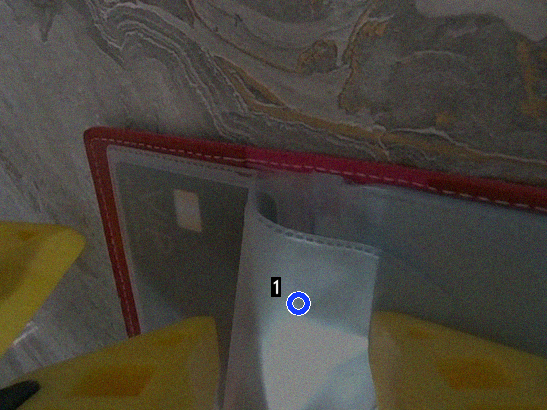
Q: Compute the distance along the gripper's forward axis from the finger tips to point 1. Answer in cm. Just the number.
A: 1
